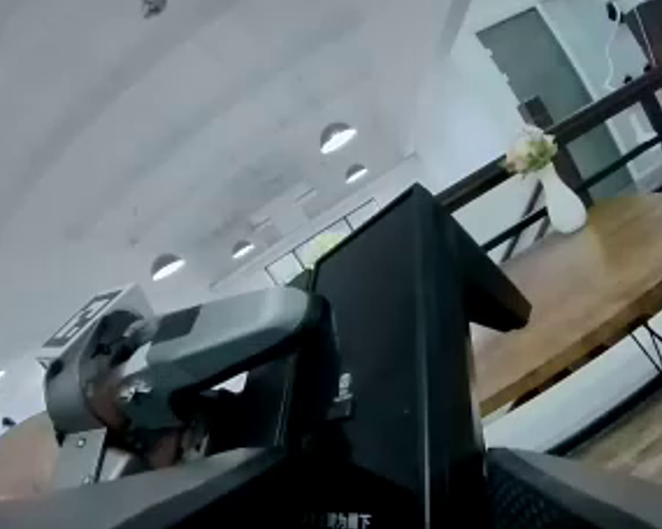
In the actual world, the spot at pixel (110, 98) is how far from the spot at pixel (307, 228)? Round it. Don't use digits. Four hundred seventy-six centimetres.
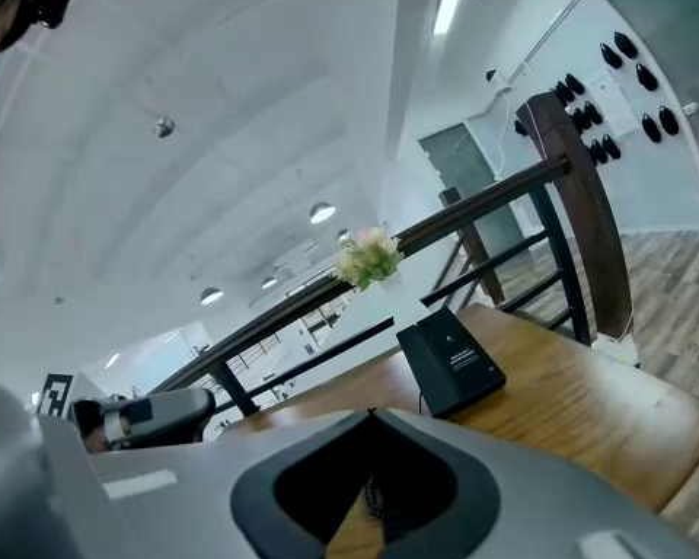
In the actual world, the spot at pixel (200, 152) is how far from the spot at pixel (408, 150)? Round it. Don't use digits. Three hundred forty-three centimetres.
